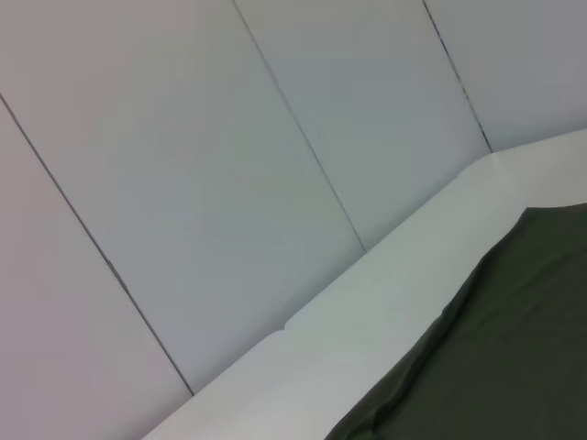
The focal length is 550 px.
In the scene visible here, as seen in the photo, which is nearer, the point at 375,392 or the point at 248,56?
the point at 375,392

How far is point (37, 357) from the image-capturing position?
716 millimetres

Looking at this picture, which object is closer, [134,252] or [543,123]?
[134,252]

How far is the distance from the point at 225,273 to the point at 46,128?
0.32m

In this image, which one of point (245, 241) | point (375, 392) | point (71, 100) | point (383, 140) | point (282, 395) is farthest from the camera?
point (383, 140)

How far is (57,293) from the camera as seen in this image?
0.73 metres

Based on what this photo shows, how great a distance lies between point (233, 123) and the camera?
0.88 meters

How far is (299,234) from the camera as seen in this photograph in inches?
37.00

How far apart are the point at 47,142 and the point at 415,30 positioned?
0.71 meters

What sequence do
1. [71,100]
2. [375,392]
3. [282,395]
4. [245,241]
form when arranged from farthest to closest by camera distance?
[245,241] > [71,100] > [282,395] > [375,392]

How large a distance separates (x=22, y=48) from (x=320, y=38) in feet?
1.57

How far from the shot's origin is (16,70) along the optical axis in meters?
0.72

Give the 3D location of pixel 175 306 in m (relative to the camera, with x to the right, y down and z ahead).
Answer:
(-0.180, 0.124, 0.818)

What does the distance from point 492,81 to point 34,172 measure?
824mm

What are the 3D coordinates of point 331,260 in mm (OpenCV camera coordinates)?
(58, 68, 974)

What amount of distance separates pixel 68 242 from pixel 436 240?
530mm

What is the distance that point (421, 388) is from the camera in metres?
0.52

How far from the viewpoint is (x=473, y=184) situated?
1.02 meters

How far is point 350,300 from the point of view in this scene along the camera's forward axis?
32.22 inches

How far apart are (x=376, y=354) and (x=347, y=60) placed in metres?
0.58

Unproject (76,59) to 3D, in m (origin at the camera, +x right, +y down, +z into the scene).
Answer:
(-0.301, -0.222, 0.762)

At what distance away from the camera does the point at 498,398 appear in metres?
0.45
